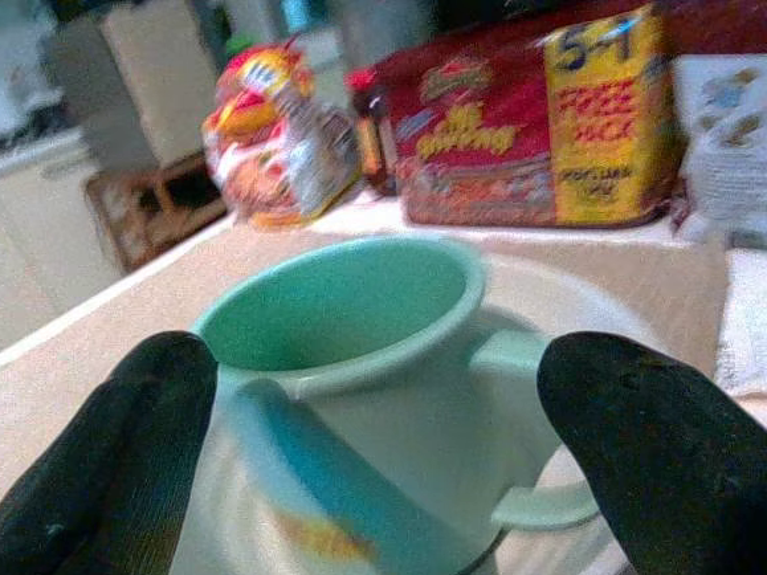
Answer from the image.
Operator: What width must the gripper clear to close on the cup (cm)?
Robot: Approximately 7.9 centimetres
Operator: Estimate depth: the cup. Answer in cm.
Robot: Approximately 11.2 centimetres
